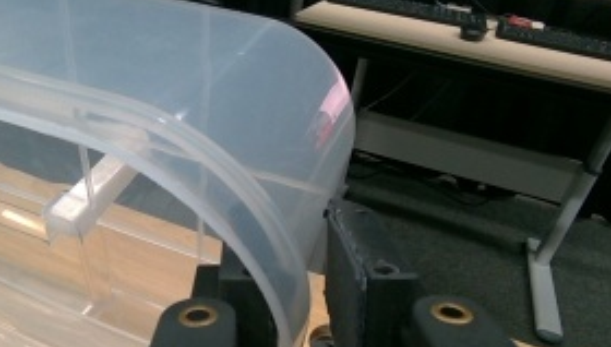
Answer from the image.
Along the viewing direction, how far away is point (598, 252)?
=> It's about 184.6 cm away.
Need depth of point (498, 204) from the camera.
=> It's 205.2 cm away.
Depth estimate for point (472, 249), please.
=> Roughly 172.6 cm.
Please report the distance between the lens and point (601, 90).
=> Somewhere near 101.6 cm.
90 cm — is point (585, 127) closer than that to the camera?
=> no
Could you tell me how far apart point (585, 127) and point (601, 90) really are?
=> About 98.7 cm, straight-line.
